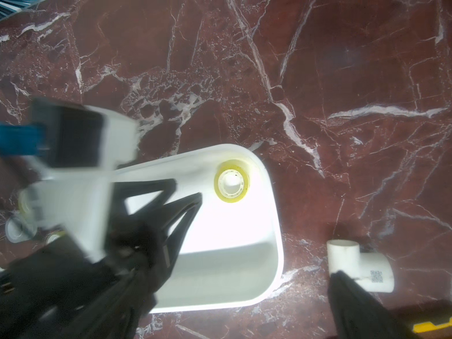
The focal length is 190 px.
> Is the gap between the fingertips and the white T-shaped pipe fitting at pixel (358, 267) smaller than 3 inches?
Nope
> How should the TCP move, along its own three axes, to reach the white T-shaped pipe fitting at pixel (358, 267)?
5.3 inches to the right, 3.8 inches down and 3.4 inches forward
